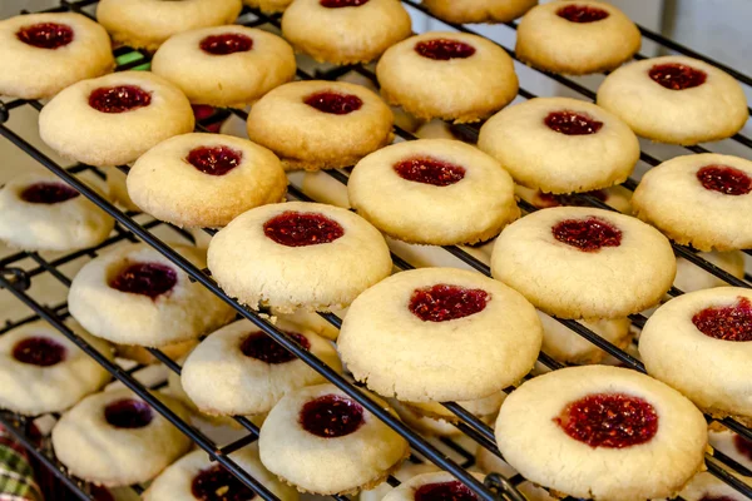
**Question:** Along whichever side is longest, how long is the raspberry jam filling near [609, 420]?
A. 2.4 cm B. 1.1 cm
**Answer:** A.

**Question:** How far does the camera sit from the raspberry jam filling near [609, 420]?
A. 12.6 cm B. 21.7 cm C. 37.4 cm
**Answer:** C.

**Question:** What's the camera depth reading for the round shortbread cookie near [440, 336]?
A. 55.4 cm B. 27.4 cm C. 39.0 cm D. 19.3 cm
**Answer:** C.

